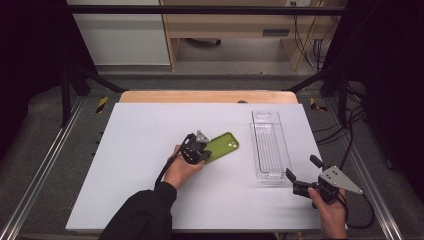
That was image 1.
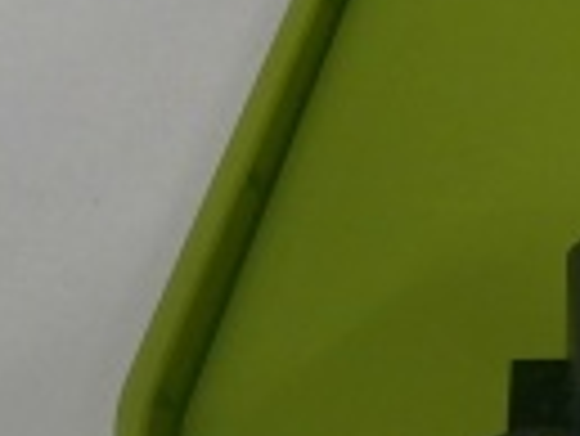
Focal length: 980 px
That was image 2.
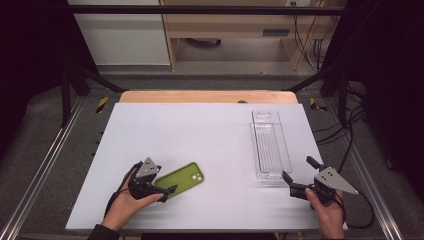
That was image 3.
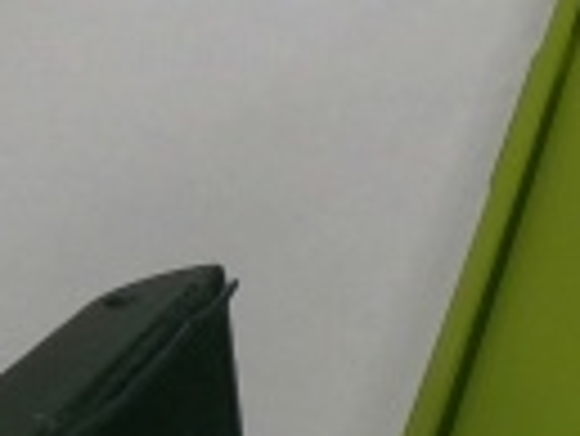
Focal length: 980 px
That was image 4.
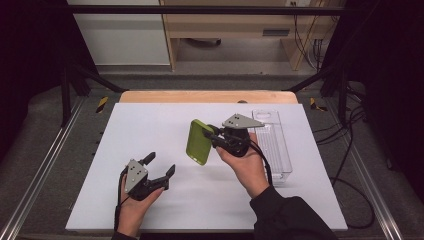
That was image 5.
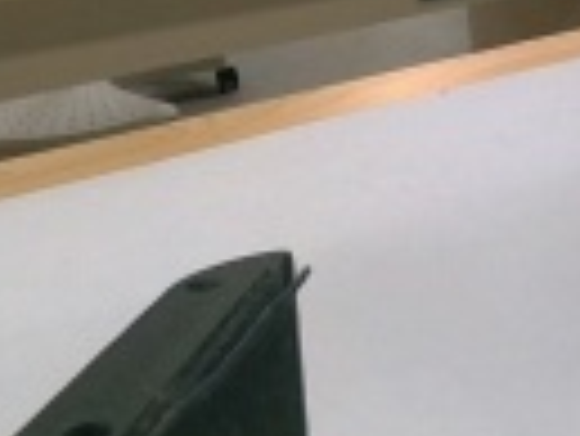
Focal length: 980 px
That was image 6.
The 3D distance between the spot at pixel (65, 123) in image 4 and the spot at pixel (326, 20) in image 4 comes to 4.7 cm.
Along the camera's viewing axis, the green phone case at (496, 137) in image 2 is 13.4 cm out.
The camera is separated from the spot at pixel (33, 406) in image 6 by 29.6 cm.
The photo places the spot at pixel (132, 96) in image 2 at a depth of 15.1 cm.
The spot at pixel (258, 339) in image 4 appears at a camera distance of 14.8 cm.
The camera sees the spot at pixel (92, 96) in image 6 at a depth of 199.3 cm.
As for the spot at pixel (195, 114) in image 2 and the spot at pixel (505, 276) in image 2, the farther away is the spot at pixel (195, 114) in image 2.
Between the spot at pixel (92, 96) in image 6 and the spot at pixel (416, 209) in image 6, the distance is 169.2 cm.
